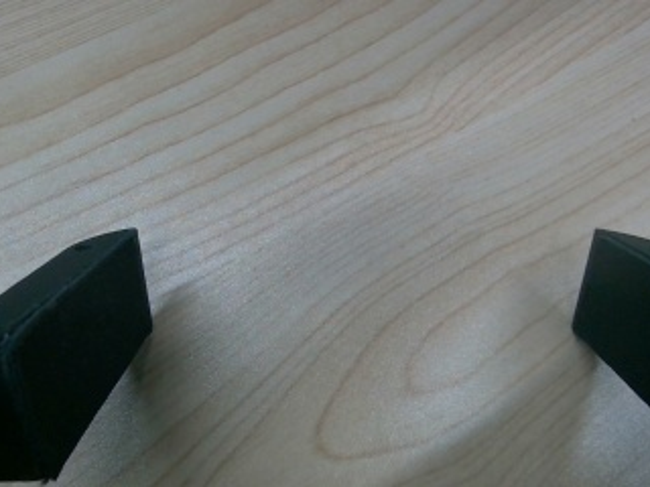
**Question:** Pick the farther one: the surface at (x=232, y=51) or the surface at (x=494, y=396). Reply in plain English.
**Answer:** Comparing the surface at (x=494, y=396) and the surface at (x=232, y=51), the more distant object is the surface at (x=232, y=51).

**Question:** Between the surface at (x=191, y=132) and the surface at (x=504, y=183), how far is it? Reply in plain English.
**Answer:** The real-world distance between the surface at (x=504, y=183) and the surface at (x=191, y=132) is approximately 2.2 in.

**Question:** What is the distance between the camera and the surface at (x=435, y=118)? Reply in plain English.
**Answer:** The camera sees the surface at (x=435, y=118) at a depth of 3.2 in.

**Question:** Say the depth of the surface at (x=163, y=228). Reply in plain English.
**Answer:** The camera sees the surface at (x=163, y=228) at a depth of 2.7 in.

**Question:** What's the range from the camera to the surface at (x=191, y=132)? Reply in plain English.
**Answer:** The distance from the camera to the surface at (x=191, y=132) comes out to 3.0 in.

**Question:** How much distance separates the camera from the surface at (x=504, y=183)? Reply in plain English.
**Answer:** The range from the camera to the surface at (x=504, y=183) is 3.0 in.

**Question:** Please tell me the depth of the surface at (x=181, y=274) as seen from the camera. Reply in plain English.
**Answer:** Looking through the camera, the surface at (x=181, y=274) is about 2.6 in away.

